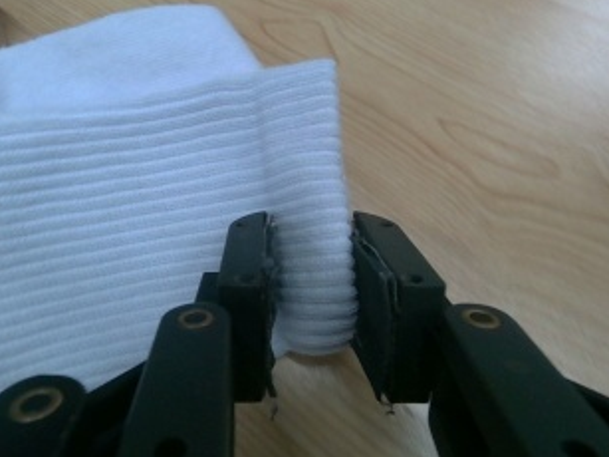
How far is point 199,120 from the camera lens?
0.11 meters

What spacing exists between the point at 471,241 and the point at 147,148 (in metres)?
0.09

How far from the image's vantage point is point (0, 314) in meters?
0.09

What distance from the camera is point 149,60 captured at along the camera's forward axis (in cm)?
12.4

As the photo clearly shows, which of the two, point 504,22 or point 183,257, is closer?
point 183,257

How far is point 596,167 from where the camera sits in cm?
13.0

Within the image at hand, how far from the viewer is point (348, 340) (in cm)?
9.2

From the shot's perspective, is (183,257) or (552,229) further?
(552,229)

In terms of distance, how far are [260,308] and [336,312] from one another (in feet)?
0.07

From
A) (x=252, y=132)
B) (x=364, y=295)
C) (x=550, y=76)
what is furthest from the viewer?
(x=550, y=76)

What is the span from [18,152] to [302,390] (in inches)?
3.63

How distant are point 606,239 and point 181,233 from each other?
4.44 inches

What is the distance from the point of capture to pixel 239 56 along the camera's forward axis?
127 millimetres

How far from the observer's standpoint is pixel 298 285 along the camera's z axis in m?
0.09

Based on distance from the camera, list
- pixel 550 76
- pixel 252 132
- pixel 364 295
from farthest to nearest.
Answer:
pixel 550 76 → pixel 252 132 → pixel 364 295

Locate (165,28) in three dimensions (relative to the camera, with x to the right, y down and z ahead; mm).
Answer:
(-43, -62, 130)

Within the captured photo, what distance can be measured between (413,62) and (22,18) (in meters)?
0.14

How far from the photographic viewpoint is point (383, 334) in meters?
0.08

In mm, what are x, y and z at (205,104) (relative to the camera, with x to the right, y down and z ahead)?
(-27, -33, 113)

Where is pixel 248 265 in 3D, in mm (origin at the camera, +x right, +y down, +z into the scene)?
(-10, 7, 78)

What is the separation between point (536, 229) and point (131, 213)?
0.353 ft

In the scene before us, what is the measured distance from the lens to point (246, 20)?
0.482 ft

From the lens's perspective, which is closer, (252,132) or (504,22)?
(252,132)
